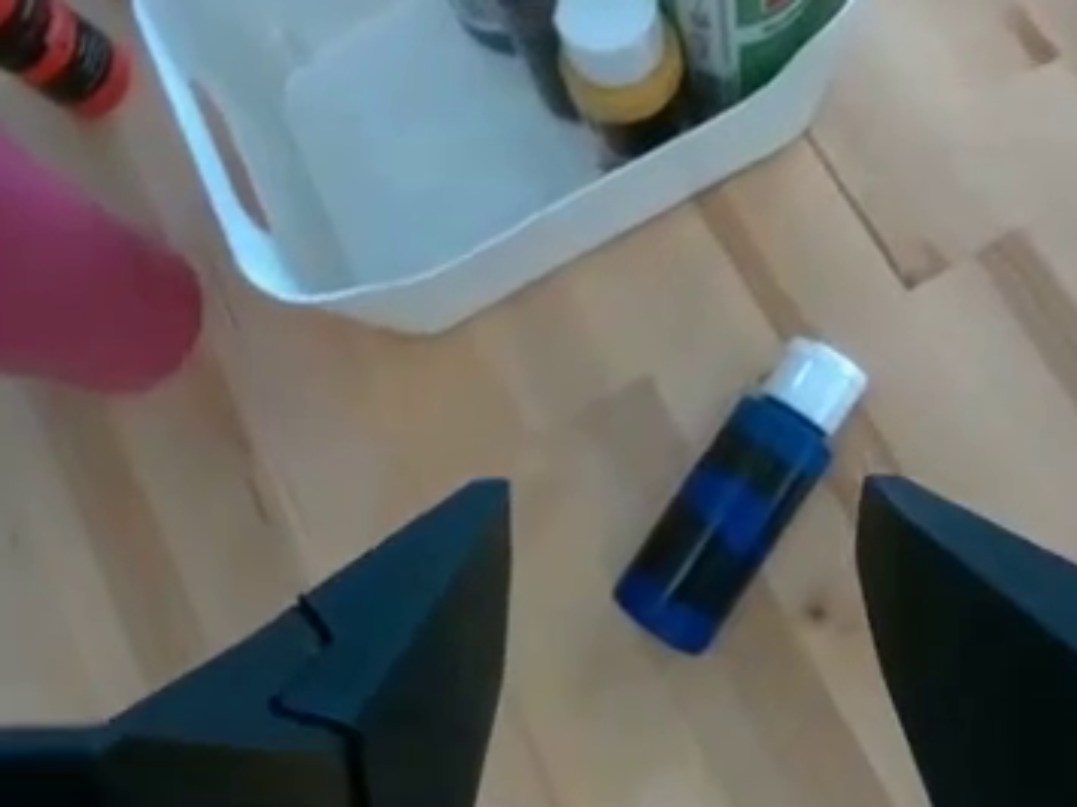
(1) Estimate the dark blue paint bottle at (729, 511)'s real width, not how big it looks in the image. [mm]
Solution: That'd be about 31 millimeters.
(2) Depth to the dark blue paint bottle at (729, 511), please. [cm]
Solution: Roughly 28.9 centimeters.
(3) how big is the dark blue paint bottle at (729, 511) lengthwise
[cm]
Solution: around 10.1 centimeters
